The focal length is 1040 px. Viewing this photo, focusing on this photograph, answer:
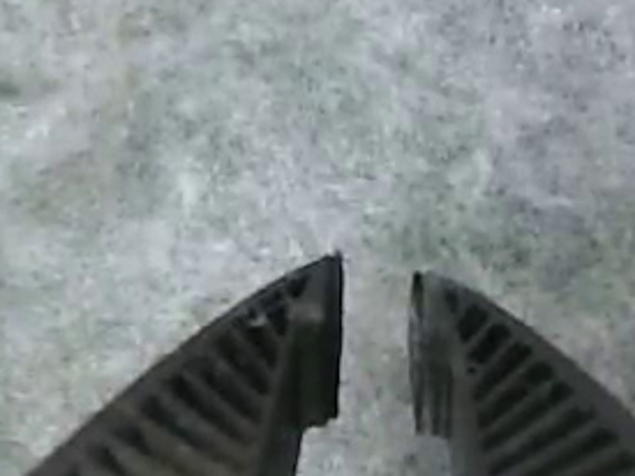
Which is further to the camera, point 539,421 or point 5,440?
point 5,440

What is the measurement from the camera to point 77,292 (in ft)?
0.51

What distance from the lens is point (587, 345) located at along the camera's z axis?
14.6 centimetres

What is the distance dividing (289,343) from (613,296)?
0.06m

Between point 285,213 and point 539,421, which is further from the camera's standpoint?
point 285,213

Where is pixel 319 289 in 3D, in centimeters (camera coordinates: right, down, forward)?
(0.0, 0.6, 12.4)

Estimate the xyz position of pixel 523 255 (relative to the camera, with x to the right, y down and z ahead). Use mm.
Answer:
(29, 3, 147)

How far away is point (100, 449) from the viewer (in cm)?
9.9

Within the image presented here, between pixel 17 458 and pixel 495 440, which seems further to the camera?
pixel 17 458

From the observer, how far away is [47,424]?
15.5 cm

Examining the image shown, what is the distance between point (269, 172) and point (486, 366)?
0.170 feet

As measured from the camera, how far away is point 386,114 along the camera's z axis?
0.15m

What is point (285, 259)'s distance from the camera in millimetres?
152

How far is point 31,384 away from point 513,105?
0.258 ft

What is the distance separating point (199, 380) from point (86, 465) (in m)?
0.02

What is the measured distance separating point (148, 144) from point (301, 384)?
5.4 centimetres

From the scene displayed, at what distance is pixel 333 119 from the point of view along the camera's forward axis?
15.1 centimetres

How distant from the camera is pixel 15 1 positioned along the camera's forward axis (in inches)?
6.20

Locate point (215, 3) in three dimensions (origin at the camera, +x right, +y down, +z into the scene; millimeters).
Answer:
(-15, -34, 154)

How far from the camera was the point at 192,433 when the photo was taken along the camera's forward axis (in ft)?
0.33
